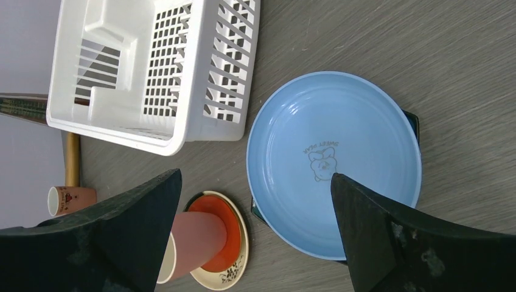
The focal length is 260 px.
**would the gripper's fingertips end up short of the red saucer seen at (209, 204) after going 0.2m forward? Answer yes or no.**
No.

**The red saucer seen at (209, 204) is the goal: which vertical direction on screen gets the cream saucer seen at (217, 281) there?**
Up.

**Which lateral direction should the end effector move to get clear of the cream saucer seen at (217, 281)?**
Right.

